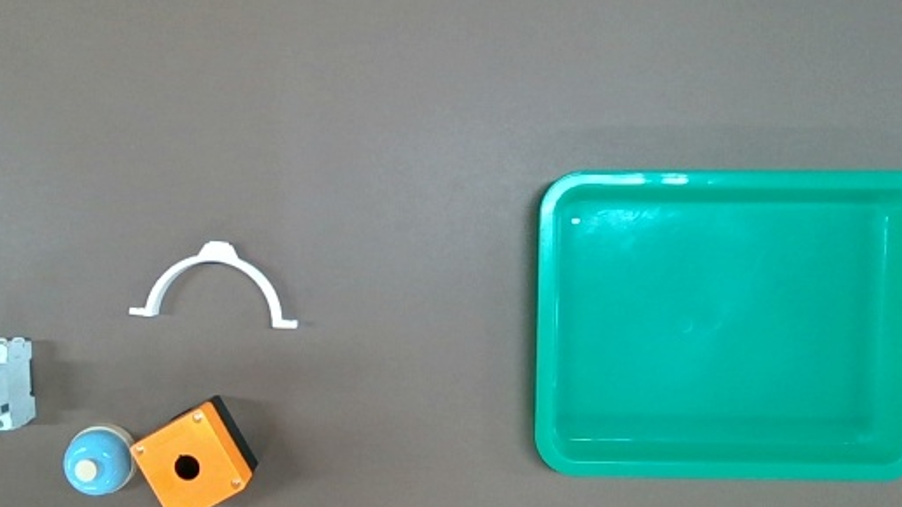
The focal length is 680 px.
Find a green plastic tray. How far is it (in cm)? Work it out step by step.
Position in the image: (724, 331)
Edges: (723, 172), (723, 476)
Span in the image = 476 − 172 = 304 px
Physical span ≈ 26.2 cm
Depth = focal length × physical span ÷ span in the image = 680 × 26.2 ÷ 304 = 58.6 cm
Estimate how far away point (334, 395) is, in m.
0.622
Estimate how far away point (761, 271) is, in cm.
59.5
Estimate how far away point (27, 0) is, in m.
0.611
